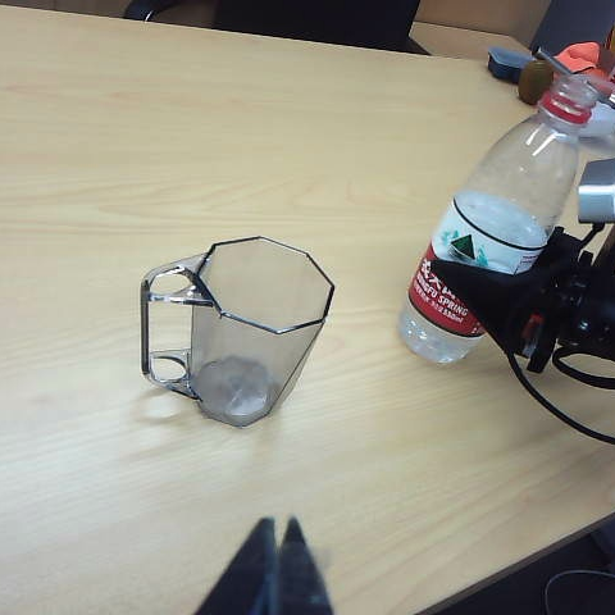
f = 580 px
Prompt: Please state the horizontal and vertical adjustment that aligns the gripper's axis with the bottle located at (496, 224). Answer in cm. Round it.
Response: Move 11cm to the right and 6cm down.

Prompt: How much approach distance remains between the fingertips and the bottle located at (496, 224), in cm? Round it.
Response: Roughly 30cm ahead of the tips.

